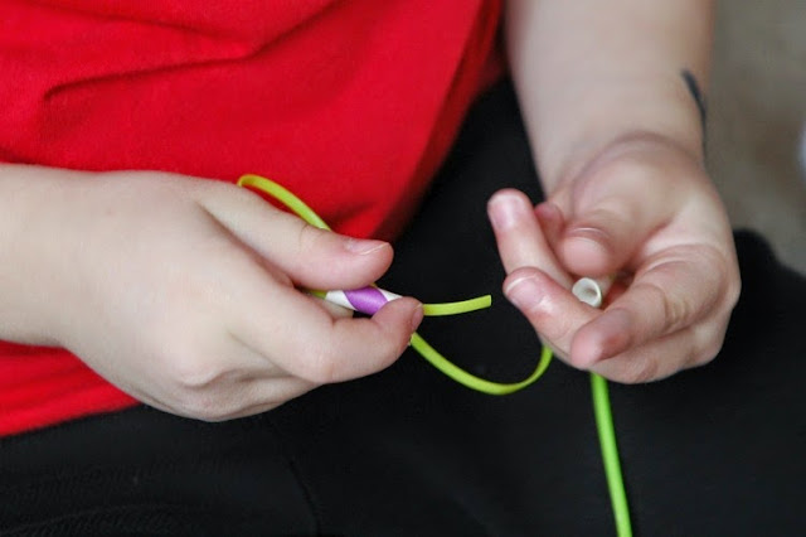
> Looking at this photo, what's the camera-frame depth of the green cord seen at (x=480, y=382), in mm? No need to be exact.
401 mm.
